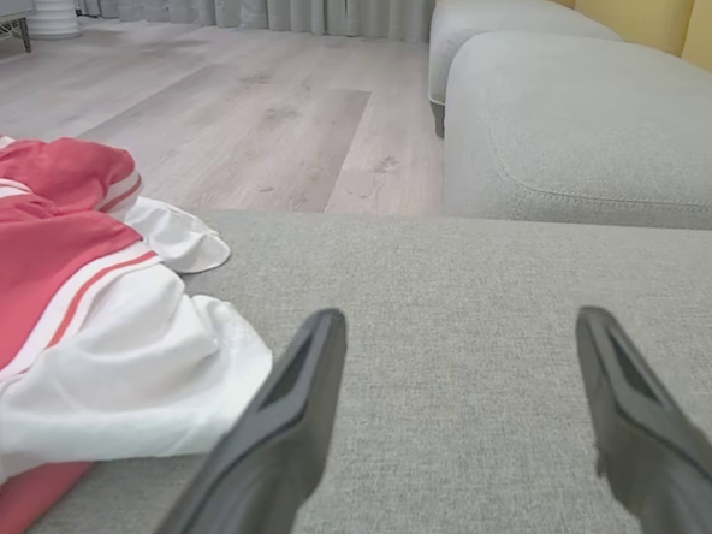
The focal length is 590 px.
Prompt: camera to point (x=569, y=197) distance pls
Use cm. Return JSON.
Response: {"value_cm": 56.6}

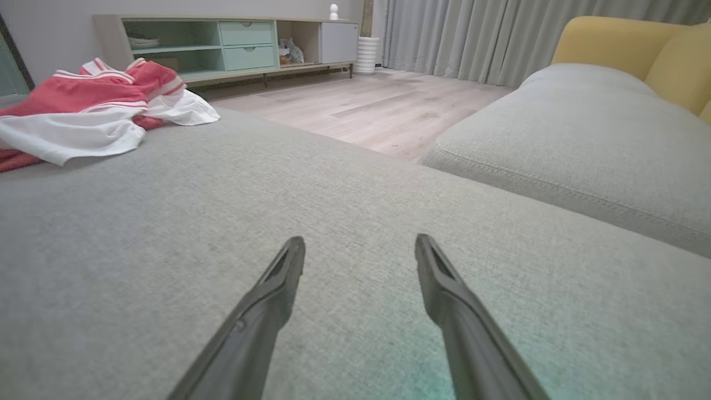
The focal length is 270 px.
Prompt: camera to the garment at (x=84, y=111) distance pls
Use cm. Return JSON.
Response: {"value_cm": 27.0}

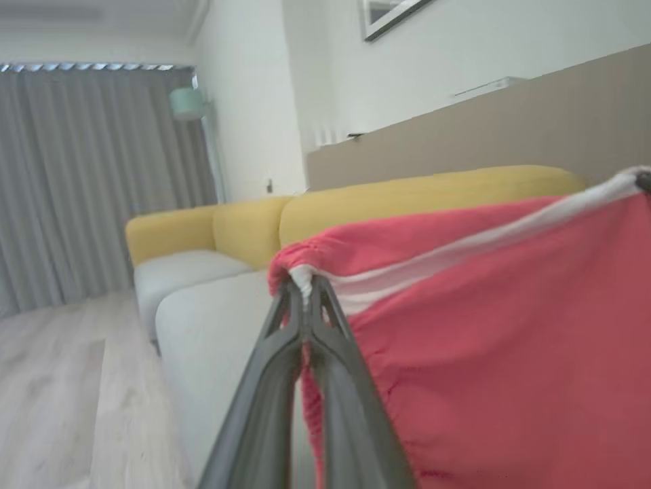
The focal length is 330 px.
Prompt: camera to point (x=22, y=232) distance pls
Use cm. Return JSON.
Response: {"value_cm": 255.8}

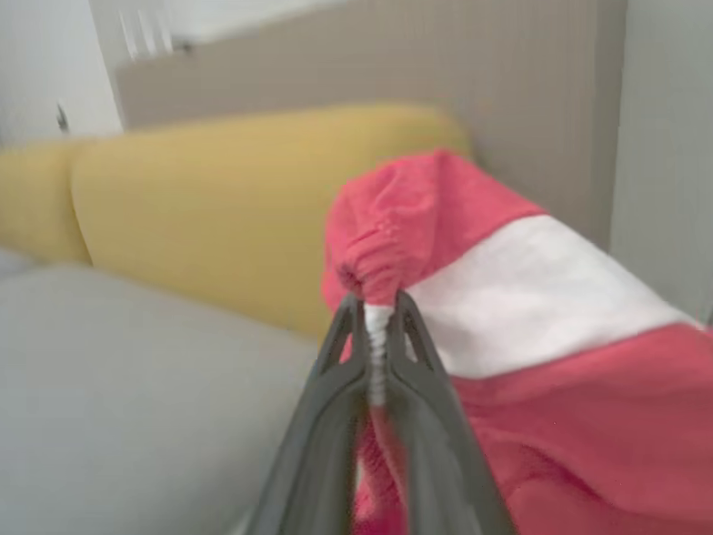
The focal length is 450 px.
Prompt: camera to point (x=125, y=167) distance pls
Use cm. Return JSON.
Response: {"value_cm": 105.8}

